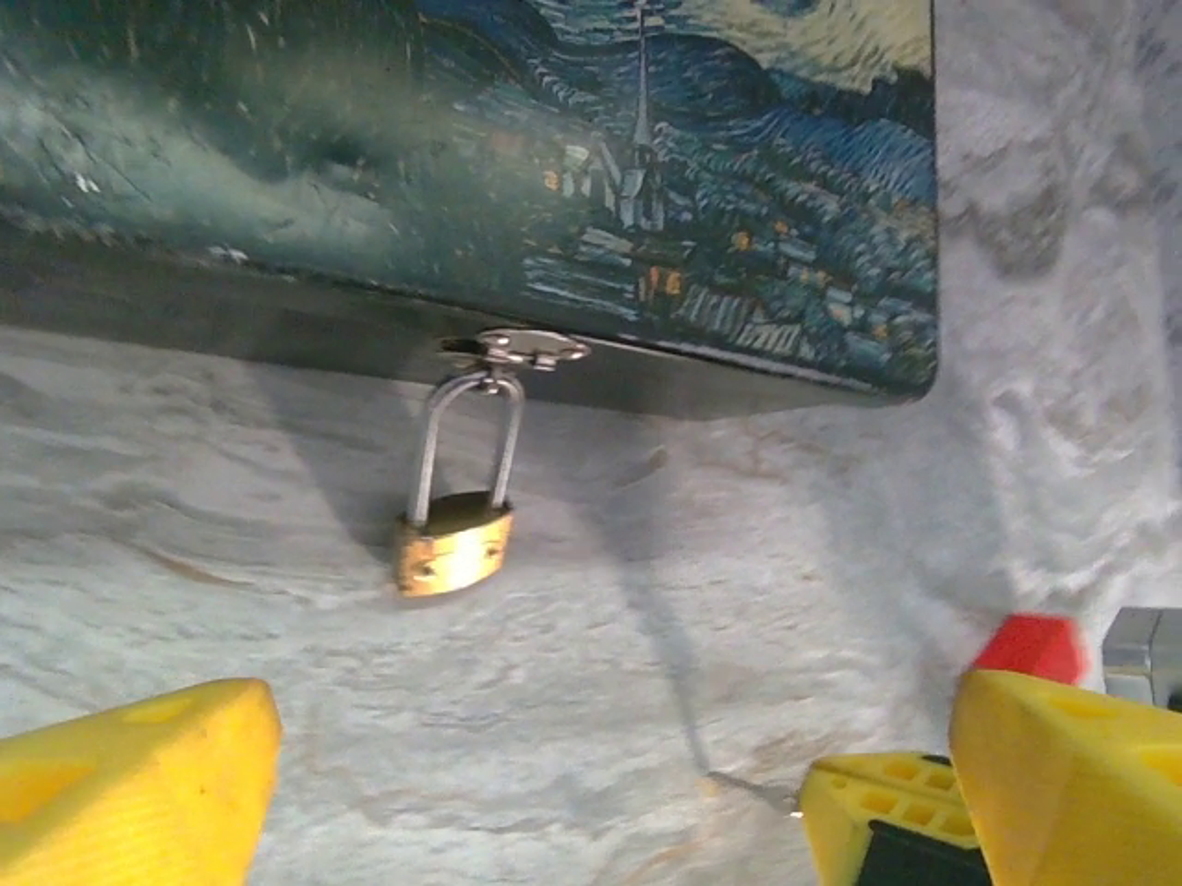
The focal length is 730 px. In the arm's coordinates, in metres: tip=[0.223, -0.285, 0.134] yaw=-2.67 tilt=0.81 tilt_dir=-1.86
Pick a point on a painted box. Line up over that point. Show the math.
Painted box: pixel (739, 185)
Spot straight below the gripper: (344, 617)
Error right in the image ≈ 0.056 m
Error up in the image ≈ 0.098 m
Image right, in the arm's axes = (cos(yaw), sin(yaw)) = (cos(-2.67), sin(-2.67)) = (-0.891, -0.454)
Image up, in the arm's axes = (-sin(yaw), cos(yaw)) = (0.454, -0.891)
Move = error right × image right + error up × image up = 0.056 × (-0.891, -0.454) + 0.098 × (0.454, -0.891) = (-0.005, -0.113) m
Goal = tip + move = (0.223, -0.285) + (-0.005, -0.113) = (0.218, -0.398) m
Length of the move = √((-0.005)² + (-0.113)²) = 0.113 m
Lined up already (within 0.02 m)? 0.113 ≥ 0.02, so no
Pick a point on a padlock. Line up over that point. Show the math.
Padlock: pixel (453, 547)
Spot straight below the gripper: (344, 617)
Error right in the image ≈ 0.019 m
Error up in the image ≈ 0.018 m
Image right, in the arm's axes = (cos(yaw), sin(yaw)) = (cos(-2.67), sin(-2.67)) = (-0.891, -0.454)
Image up, in the arm's axes = (-sin(yaw), cos(yaw)) = (0.454, -0.891)
Move = error right × image right + error up × image up = 0.019 × (-0.891, -0.454) + 0.018 × (0.454, -0.891) = (-0.009, -0.025) m
Goal = tip + move = (0.223, -0.285) + (-0.009, -0.025) = (0.214, -0.310) m
Length of the move = √((-0.009)² + (-0.025)²) = 0.027 m
Lined up already (within 0.02 m)? 0.027 ≥ 0.02, so no
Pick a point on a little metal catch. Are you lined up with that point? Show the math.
Little metal catch: pixel (518, 346)
Spot straight below the gripper: (344, 617)
Error right in the image ≈ 0.009 m
Error up in the image ≈ 0.059 m
Image right, in the arm's axes = (cos(yaw), sin(yaw)) = (cos(-2.67), sin(-2.67)) = (-0.891, -0.454)
Image up, in the arm's axes = (-sin(yaw), cos(yaw)) = (0.454, -0.891)
Move = error right × image right + error up × image up = 0.009 × (-0.891, -0.454) + 0.059 × (0.454, -0.891) = (0.019, -0.057) m
Goal = tip + move = (0.223, -0.285) + (0.019, -0.057) = (0.242, -0.342) m
Length of the move = √(0.019² + (-0.057)²) = 0.060 m
Lined up (within 0.02 m)? 0.060 ≥ 0.02, so no
